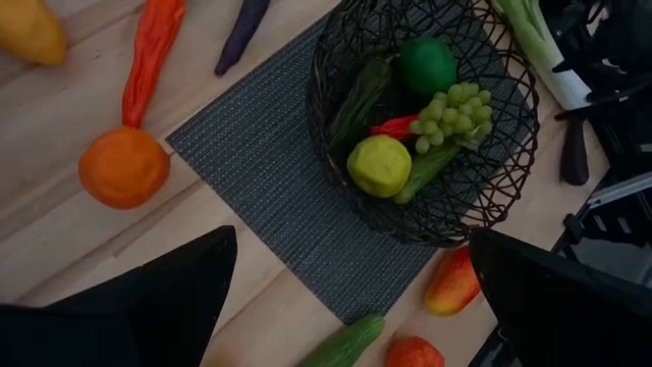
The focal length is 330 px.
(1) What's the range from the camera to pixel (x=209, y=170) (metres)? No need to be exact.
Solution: 0.36 m
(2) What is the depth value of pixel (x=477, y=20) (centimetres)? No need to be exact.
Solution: 53 cm
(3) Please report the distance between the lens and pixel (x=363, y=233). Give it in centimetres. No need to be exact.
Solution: 44 cm
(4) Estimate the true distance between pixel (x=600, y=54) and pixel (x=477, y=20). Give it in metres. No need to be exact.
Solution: 0.18 m
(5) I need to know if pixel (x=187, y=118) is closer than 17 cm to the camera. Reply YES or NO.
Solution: NO
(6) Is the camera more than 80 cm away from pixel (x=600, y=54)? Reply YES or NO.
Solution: NO
